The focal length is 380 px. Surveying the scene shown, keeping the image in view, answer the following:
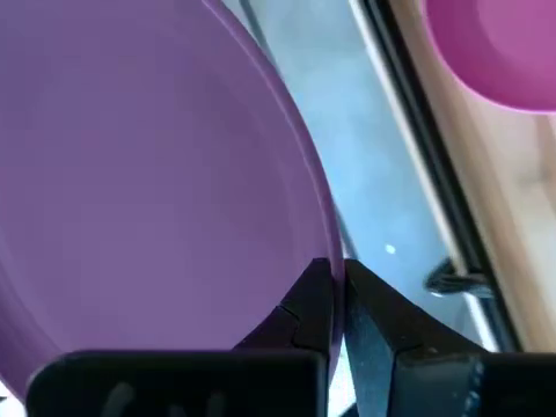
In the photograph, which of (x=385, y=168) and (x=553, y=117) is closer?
(x=553, y=117)

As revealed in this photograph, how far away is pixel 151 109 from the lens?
0.136m

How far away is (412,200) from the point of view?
1551mm

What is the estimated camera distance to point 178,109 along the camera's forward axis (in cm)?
13.1

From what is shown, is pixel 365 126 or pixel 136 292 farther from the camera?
pixel 365 126

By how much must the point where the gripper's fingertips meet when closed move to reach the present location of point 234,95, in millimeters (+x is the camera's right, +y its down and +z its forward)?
(-32, -55, 9)

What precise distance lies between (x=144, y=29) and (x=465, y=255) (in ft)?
1.216

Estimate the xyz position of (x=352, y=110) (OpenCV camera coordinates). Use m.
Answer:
(0.330, -0.430, 1.631)

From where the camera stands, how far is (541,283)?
339mm

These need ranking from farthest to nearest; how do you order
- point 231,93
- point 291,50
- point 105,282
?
point 291,50
point 105,282
point 231,93

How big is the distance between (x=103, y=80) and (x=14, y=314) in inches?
4.91

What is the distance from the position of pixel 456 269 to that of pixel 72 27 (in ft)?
1.316

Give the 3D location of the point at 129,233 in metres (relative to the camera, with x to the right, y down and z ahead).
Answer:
(-0.061, 0.010, 0.160)

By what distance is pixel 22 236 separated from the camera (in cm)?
17.9

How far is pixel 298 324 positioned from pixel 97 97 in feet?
0.395

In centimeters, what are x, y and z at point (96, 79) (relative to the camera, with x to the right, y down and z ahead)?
(-6.5, -4.6, 13.9)

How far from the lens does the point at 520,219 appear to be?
33.3cm

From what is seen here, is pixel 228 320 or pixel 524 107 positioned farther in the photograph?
pixel 524 107

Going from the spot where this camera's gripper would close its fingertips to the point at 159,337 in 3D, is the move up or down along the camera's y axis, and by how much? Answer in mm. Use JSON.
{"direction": "down", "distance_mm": 35}

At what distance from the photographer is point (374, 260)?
1.891 metres

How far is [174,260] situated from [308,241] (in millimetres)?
62

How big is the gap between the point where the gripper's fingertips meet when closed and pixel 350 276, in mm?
18

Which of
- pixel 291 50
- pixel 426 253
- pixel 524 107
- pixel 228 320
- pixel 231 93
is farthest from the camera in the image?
pixel 291 50

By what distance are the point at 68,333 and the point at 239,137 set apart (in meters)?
0.132

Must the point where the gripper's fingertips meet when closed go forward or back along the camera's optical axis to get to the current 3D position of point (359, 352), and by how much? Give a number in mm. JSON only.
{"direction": "back", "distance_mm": 28}

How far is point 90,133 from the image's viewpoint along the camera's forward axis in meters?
0.151

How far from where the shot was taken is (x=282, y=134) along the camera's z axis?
114 mm
